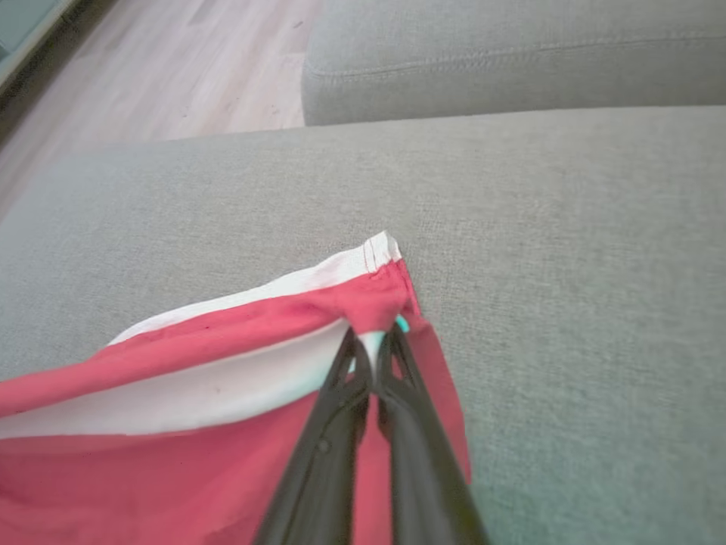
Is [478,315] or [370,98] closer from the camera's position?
[478,315]

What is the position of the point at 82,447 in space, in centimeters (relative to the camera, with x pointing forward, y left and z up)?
(17.7, 14.0, -8.7)

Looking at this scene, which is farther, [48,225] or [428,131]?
[48,225]

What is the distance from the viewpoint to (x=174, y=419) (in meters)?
0.164

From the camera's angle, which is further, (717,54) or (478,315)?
(717,54)

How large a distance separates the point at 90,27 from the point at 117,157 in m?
2.175

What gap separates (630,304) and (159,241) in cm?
32.0

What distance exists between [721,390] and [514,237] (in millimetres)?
110

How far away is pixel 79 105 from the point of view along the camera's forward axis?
1.507 meters

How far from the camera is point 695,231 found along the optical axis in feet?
0.576

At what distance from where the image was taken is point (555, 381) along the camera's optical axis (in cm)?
15.9

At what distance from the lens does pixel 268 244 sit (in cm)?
26.1

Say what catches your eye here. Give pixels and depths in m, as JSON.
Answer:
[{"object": "garment", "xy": [112, 470], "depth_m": 0.173}, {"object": "grey backrest", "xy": [565, 53], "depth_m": 0.330}]

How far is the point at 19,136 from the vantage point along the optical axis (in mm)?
1590

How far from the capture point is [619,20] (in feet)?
1.023

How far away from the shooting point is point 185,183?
0.345 metres

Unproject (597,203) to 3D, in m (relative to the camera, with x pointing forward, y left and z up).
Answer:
(0.200, -0.126, 0.037)

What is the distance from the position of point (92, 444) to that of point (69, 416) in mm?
17
